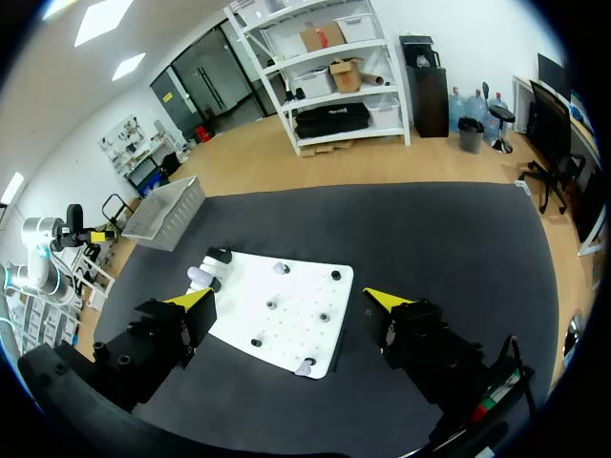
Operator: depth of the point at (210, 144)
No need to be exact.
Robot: ~4.0 metres
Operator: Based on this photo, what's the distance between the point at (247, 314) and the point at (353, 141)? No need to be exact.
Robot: ~2.0 metres
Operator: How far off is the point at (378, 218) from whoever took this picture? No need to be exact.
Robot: ~0.3 metres
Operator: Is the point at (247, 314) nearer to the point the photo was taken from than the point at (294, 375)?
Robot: no
